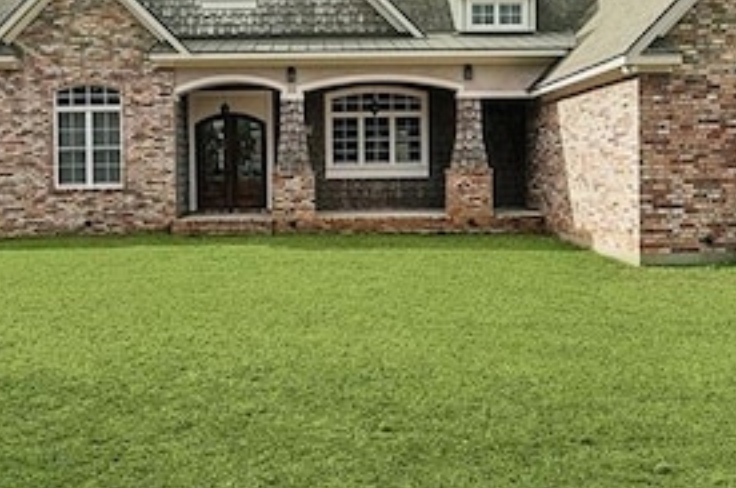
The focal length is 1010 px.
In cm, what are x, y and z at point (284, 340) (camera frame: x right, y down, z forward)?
(-76, 85, 913)

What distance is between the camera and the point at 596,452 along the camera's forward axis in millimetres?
5828

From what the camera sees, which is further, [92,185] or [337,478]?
[92,185]

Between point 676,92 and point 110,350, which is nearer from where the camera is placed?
point 110,350

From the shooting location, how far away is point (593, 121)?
1677 cm

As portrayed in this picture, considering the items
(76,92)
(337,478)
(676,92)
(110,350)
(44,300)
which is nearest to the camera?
(337,478)

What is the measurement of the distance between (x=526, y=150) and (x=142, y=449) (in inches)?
651

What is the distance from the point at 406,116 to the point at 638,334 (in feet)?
42.1

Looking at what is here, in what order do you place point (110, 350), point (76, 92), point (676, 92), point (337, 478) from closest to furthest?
point (337, 478), point (110, 350), point (676, 92), point (76, 92)

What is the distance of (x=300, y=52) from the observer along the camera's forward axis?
1930 centimetres

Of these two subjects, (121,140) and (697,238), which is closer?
(697,238)

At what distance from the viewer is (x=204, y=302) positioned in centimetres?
1127

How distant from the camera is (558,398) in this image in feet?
23.1

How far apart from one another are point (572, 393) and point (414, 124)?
14989mm

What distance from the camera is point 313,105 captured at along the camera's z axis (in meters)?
21.4

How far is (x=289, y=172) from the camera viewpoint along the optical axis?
1955 centimetres

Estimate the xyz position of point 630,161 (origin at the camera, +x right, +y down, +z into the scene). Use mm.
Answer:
(3845, -1224, 14912)

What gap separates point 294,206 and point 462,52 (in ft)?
14.5

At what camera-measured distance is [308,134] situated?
20.8 m

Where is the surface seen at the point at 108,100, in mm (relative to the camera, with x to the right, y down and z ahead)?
(-4984, -2765, 19170)

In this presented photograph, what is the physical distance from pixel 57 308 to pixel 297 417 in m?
5.30

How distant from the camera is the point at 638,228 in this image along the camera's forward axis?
14.6 metres

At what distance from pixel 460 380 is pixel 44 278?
765 cm
